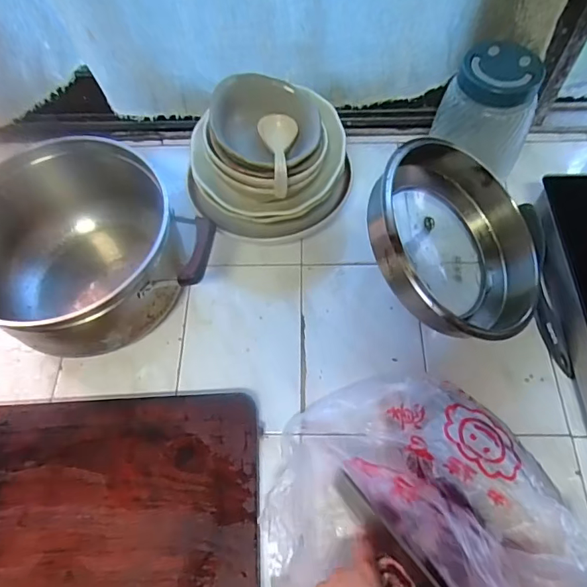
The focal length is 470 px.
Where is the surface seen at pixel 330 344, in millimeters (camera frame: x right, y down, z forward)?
(46, 63, 579)

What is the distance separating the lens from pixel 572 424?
52.2cm

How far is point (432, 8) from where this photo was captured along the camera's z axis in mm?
549

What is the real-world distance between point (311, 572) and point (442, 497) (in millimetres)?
147

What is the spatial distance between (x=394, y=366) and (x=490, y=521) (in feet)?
0.612

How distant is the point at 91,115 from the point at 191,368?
17.05 inches

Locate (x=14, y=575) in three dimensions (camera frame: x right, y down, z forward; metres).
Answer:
(-0.269, 0.273, 0.455)

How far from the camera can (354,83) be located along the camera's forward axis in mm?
647

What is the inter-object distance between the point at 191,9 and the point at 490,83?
36.6 cm

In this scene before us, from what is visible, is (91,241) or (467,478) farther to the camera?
(91,241)

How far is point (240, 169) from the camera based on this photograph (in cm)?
54.0

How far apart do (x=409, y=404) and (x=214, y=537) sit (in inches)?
9.36

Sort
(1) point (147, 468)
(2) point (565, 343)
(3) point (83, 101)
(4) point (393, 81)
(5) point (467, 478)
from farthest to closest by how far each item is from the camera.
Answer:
(3) point (83, 101) → (4) point (393, 81) → (2) point (565, 343) → (1) point (147, 468) → (5) point (467, 478)

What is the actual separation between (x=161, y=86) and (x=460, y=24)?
39.2 centimetres

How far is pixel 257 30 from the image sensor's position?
1.865ft

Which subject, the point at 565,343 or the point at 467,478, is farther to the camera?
the point at 565,343

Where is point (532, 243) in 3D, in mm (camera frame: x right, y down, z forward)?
(301, -63, 592)

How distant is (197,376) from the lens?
0.575m

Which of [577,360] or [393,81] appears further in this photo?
[393,81]

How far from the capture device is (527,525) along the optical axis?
438 millimetres

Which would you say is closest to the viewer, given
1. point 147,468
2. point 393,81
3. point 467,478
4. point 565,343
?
point 467,478

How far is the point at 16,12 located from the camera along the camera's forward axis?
0.579 metres

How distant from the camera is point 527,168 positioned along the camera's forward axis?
699mm
